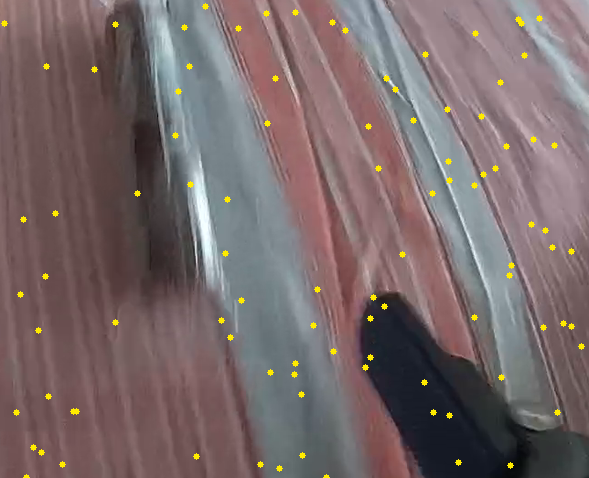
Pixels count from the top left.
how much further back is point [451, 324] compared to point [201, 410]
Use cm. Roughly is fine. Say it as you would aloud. four centimetres
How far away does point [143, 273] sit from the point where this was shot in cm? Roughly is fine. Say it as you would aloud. fifteen centimetres
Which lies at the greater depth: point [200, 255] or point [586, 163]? point [586, 163]
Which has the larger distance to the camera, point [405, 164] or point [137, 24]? point [405, 164]
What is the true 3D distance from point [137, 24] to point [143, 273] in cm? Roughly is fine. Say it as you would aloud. eight centimetres
